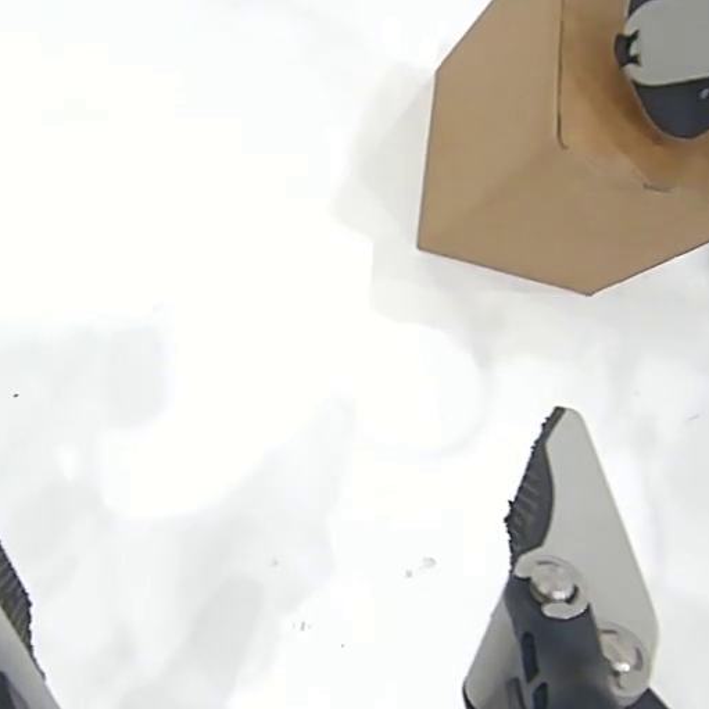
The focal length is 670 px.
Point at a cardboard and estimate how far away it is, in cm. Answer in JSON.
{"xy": [551, 182], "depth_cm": 20.0}
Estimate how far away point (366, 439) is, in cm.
23.6
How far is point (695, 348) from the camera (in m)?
0.286
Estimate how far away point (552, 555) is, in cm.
9.2
